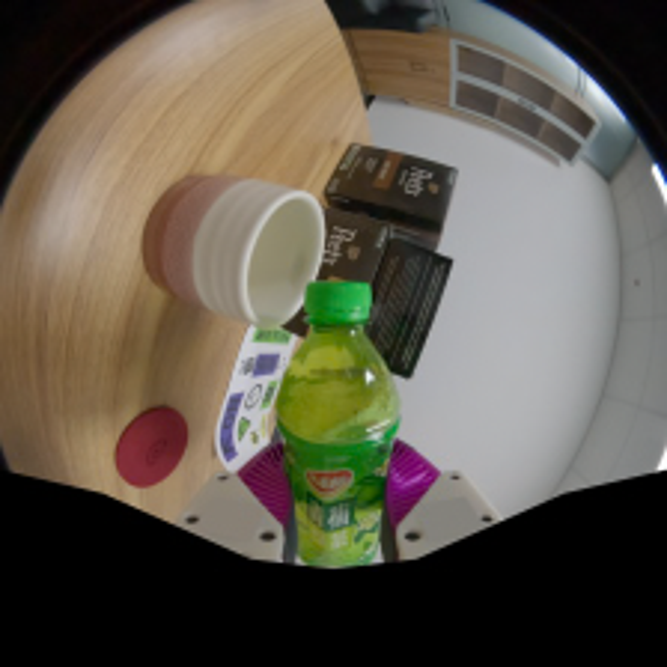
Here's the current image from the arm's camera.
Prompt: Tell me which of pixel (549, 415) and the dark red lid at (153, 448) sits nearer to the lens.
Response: dark red lid at (153, 448)

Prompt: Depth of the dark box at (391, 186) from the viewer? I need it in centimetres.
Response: 25.9

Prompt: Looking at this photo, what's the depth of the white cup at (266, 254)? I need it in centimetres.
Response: 16.2

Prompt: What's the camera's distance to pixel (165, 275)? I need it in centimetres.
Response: 11.3

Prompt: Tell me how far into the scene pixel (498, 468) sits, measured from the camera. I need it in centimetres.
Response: 111.2

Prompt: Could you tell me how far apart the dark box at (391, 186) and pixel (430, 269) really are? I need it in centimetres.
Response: 11.0

